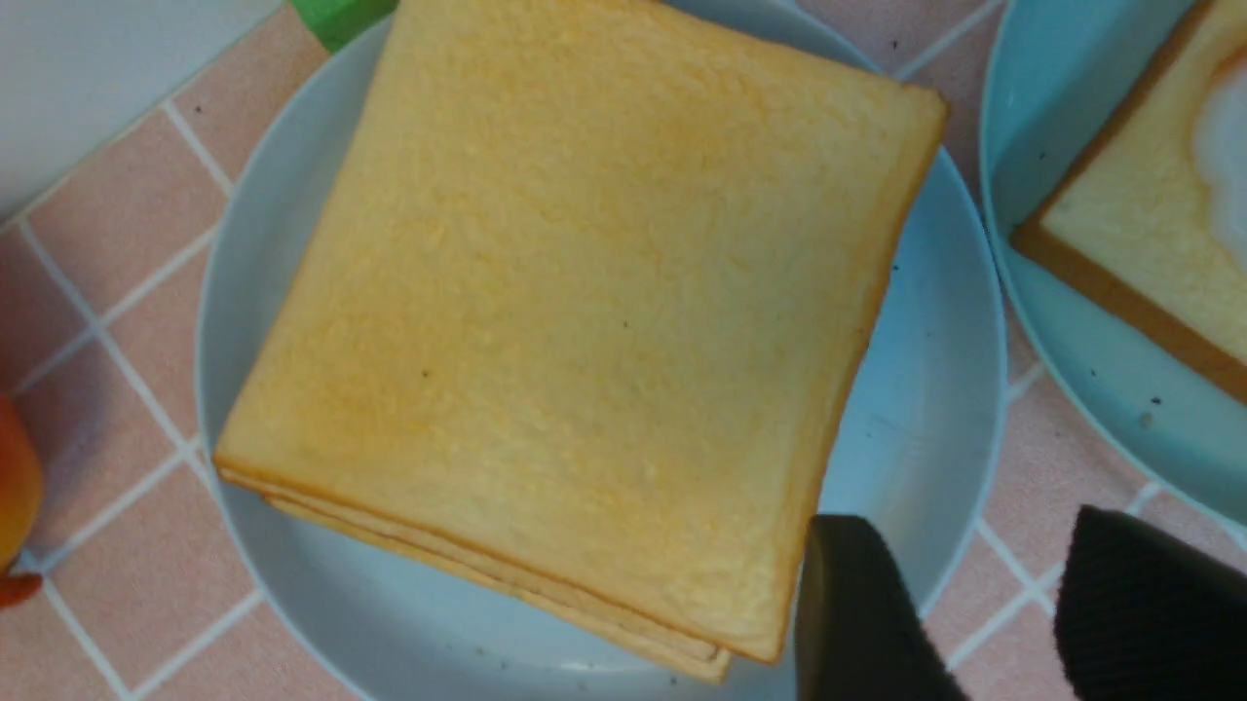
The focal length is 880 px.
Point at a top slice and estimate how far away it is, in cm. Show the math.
Pixel: (551, 378)
Opposite edges: (326, 207), (852, 378)
Size in the image = √((852 - 326)² + (378 - 207)²) = 553 px
True size ≈ 12.6 cm
Distance = focal length · true size / size in the image = 880 · 12.6 / 553 = 20.1 cm
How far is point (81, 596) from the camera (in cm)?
23.7
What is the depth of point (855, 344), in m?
0.193
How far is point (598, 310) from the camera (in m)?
0.198
